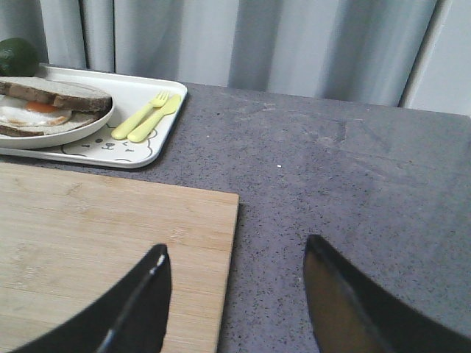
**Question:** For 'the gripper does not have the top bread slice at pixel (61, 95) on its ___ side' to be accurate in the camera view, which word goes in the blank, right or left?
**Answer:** right

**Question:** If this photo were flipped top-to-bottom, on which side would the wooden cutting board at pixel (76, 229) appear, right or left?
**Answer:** left

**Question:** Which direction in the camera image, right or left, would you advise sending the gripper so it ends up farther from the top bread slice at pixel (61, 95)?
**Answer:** right

